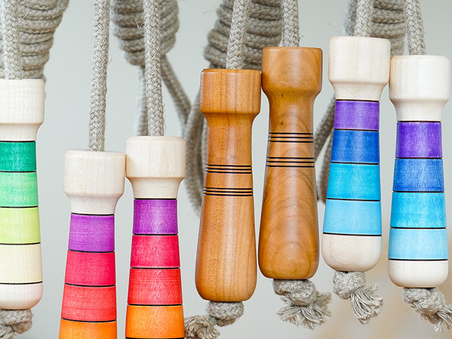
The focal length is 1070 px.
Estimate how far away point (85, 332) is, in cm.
57.6
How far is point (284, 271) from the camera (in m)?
0.584
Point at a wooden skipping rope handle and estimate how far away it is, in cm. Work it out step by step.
Pixel: (354, 153)
Edge pixels: (350, 270), (360, 37)
Size in the image = sqrt((360 - 350)^2 + (270 - 37)^2) = 233 px
True size ≈ 12.5 cm
Distance = focal length * true size / size in the image = 1070 * 12.5 / 233 = 57.4 cm
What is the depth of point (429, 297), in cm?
58.3
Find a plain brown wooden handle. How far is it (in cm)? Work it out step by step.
Pixel: (227, 187)
Edge pixels: (225, 300), (231, 71)
Size in the image = sqrt((231 - 225)^2 + (300 - 71)^2) = 229 px
True size ≈ 12.5 cm
Distance = focal length * true size / size in the image = 1070 * 12.5 / 229 = 58.4 cm
